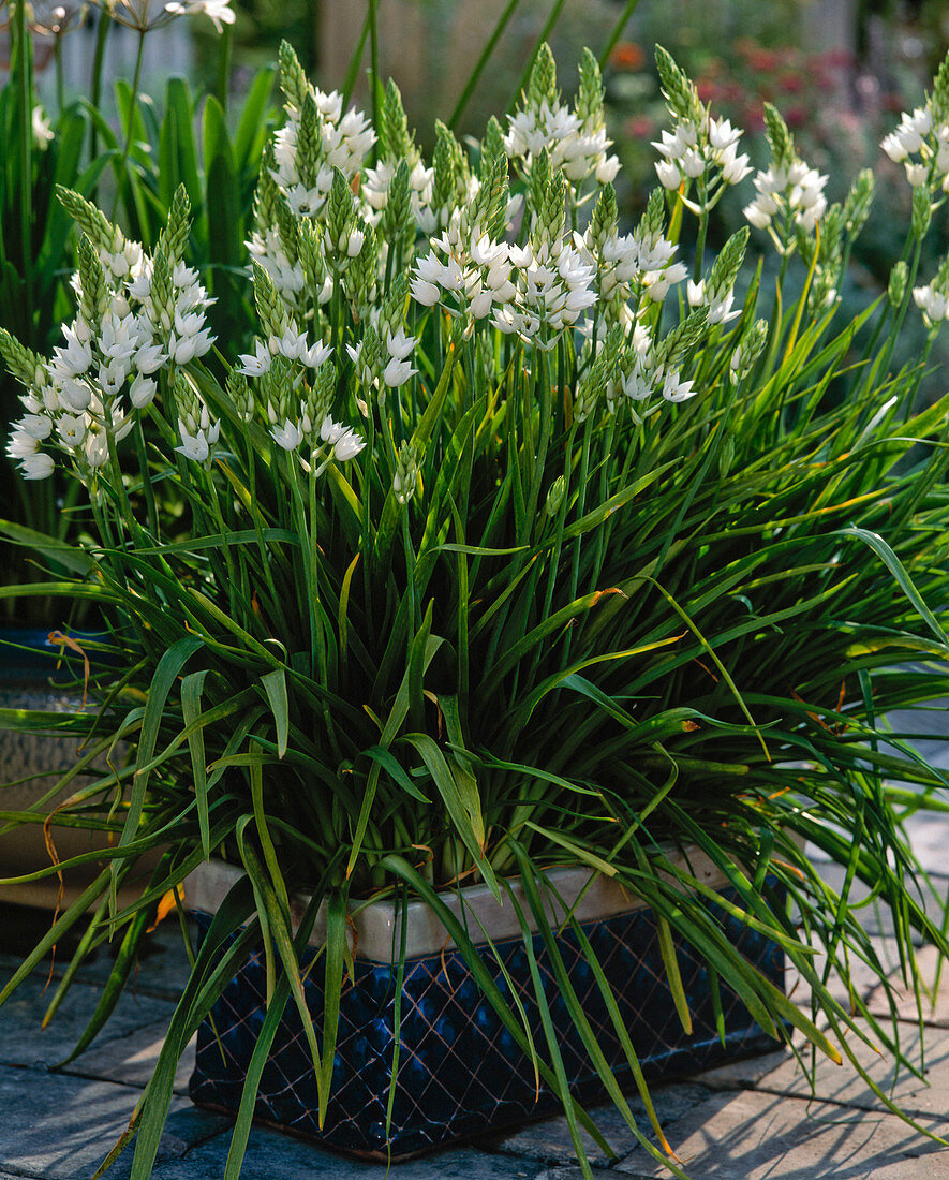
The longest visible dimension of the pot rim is 0.36 meters.
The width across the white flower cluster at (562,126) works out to 0.07 meters.
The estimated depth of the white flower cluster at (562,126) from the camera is 1.37 meters.
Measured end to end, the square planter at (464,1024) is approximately 0.40 meters.
